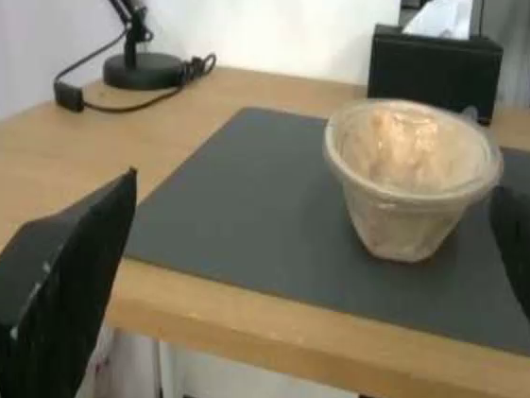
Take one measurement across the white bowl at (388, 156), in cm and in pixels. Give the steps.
Physical size ≈ 14.5 cm
Opposite edges: (338, 111), (458, 219)
Apparent size = sqrt((458 - 338)^2 + (219 - 111)^2) = 161 px
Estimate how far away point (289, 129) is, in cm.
63.7
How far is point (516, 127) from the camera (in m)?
0.732
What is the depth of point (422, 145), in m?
0.474
